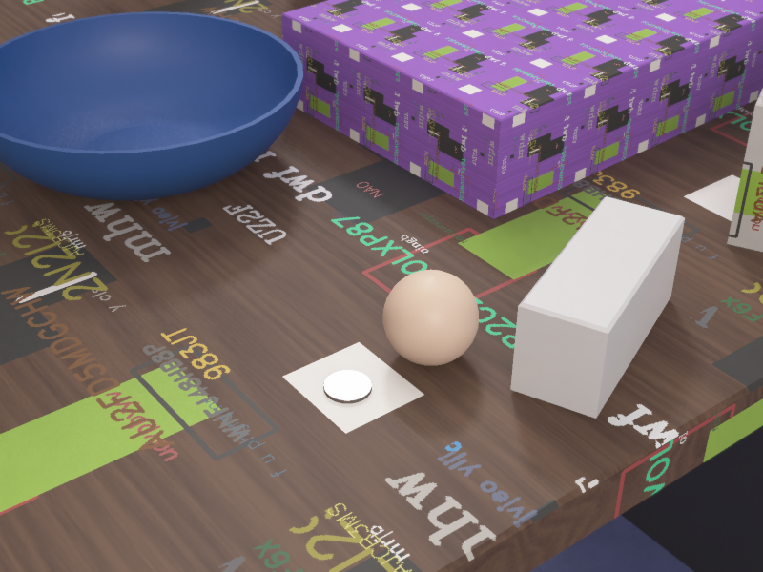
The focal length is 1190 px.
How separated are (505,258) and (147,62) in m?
0.26

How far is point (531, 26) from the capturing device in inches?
26.16

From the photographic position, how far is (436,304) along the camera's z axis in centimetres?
47.4

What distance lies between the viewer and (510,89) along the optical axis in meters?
0.59

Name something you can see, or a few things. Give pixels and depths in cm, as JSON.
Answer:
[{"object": "block", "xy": [595, 306], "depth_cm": 45.9}, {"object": "coin", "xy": [347, 386], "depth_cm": 48.4}]

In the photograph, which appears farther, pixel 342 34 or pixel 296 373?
pixel 342 34

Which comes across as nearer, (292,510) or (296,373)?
(292,510)

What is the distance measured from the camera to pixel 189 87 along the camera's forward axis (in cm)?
68.8

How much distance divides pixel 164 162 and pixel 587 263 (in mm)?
203

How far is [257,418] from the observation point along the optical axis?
470 millimetres

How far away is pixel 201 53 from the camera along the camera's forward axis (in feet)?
2.27

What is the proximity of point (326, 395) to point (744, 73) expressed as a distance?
358 mm

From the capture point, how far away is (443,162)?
0.61m

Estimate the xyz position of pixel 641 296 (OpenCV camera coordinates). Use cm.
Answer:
(10.5, 0.4, 48.1)

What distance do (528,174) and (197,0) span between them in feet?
1.15

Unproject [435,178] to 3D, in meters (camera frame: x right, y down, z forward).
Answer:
(0.028, -0.056, 0.622)

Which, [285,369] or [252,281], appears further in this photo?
[252,281]

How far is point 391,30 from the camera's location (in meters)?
0.66
